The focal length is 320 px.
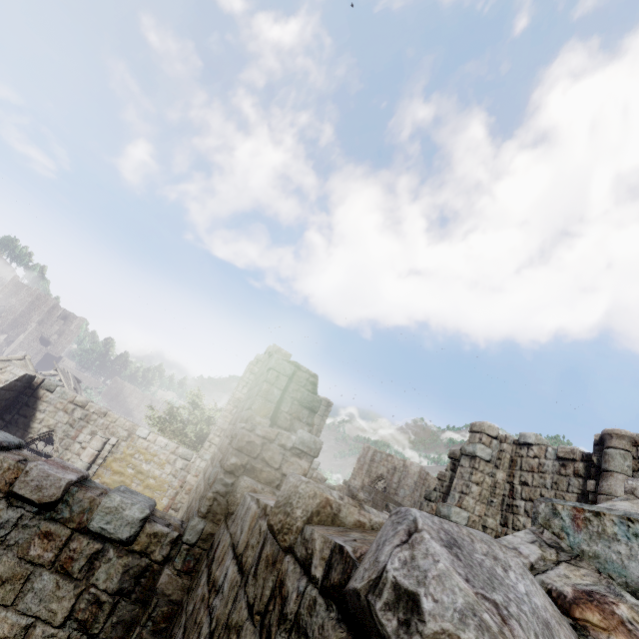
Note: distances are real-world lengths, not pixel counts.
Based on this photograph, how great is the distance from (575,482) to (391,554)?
38.8 feet

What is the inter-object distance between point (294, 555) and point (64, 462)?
4.99m

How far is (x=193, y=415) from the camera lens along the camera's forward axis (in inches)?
1099

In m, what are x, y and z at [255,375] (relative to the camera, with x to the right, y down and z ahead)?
(-2.95, 2.58, 14.64)

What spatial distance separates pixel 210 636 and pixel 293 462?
8.93 ft

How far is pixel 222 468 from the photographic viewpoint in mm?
4988

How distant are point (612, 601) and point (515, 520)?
38.2ft

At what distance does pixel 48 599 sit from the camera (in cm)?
414

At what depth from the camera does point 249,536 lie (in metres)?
3.09

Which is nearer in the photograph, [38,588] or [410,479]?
[38,588]

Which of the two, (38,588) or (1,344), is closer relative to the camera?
(38,588)

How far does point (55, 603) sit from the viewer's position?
13.6 feet

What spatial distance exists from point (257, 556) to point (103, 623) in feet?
11.7

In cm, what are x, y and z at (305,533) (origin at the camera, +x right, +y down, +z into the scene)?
(-9, 137, 204)

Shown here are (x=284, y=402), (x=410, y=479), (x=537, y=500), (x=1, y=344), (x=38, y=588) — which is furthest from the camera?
(x=1, y=344)

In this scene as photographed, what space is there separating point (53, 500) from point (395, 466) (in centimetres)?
2784

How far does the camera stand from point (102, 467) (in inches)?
631

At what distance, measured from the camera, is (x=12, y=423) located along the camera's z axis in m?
15.4

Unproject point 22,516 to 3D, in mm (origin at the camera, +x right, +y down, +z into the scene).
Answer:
(-3980, 2642, 4281)

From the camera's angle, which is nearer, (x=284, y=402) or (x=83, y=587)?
(x=83, y=587)

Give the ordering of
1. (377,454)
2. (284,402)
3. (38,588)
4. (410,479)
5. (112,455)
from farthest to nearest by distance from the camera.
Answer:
(377,454) → (410,479) → (112,455) → (284,402) → (38,588)

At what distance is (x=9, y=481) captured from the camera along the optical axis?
171 inches

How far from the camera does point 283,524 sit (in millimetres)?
2229
